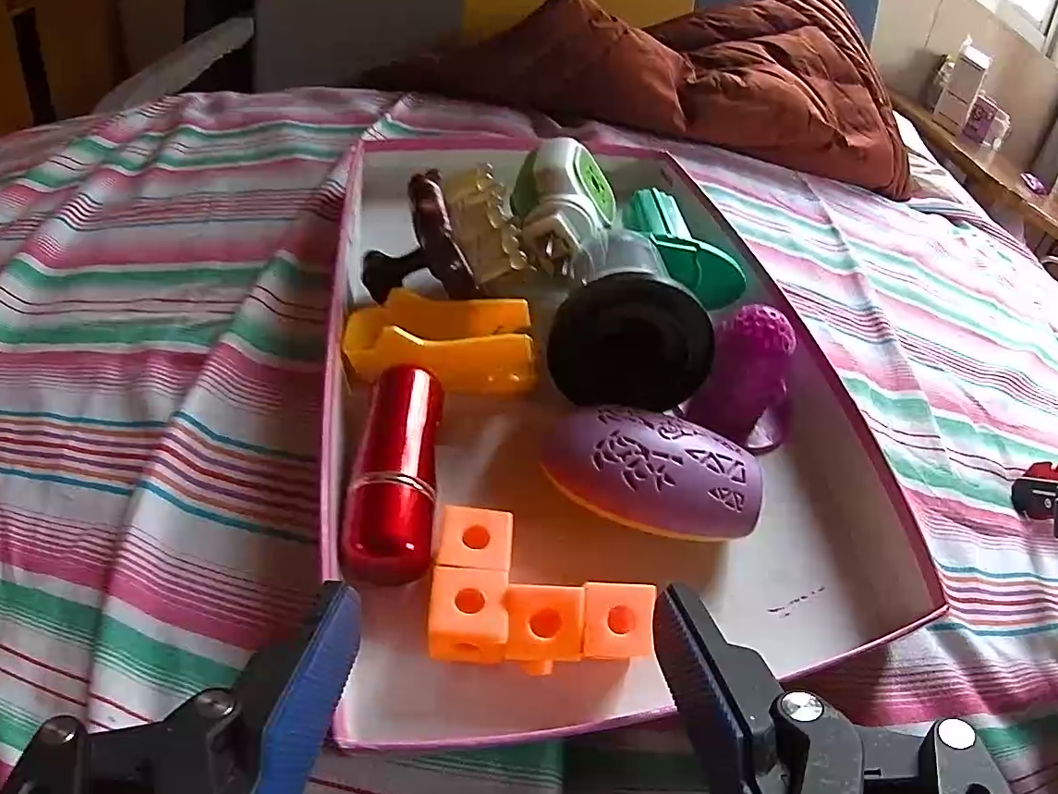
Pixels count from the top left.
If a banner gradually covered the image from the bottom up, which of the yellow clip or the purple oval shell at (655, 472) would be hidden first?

the purple oval shell

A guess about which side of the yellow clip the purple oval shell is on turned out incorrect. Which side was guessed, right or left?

left

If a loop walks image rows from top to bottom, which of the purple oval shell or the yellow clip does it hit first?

the yellow clip

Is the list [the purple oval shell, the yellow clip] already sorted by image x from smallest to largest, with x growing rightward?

no

